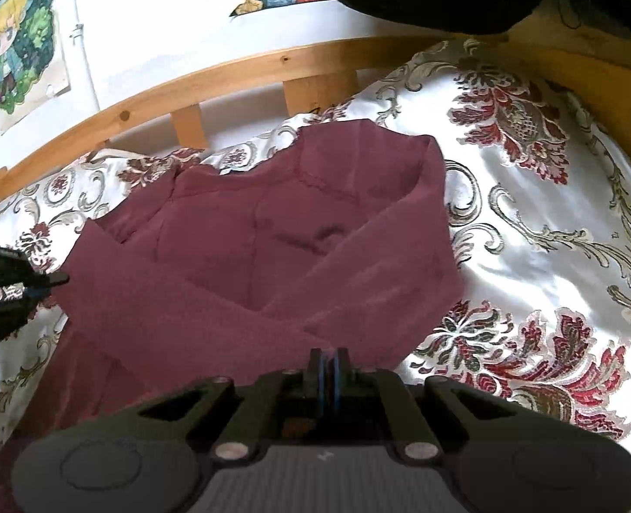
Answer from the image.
Input: I want to know how far the point at 485,379 is from the camera. Answer in millimetres.
Output: 171mm
Input: I want the one farther from the camera, the point at 337,224 or the wooden bed frame rail @ 237,78.
Output: the wooden bed frame rail @ 237,78
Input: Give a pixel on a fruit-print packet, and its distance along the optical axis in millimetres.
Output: not in this picture
Input: the depth at the white floral bedspread @ 540,238, in millimetres?
Output: 218mm
